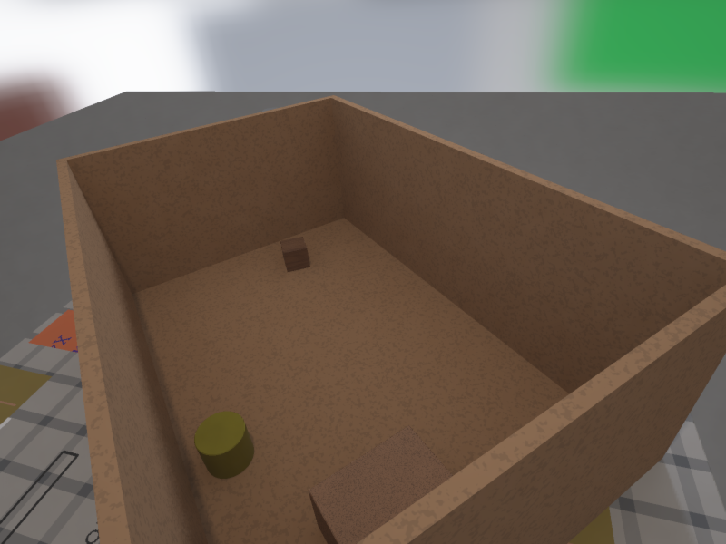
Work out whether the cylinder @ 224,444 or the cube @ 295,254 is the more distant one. the cube
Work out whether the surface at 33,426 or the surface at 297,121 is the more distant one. the surface at 297,121
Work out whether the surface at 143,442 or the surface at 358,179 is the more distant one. the surface at 358,179
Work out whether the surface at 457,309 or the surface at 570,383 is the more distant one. the surface at 457,309
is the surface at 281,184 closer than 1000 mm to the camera yes
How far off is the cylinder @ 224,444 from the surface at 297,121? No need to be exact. 484 mm
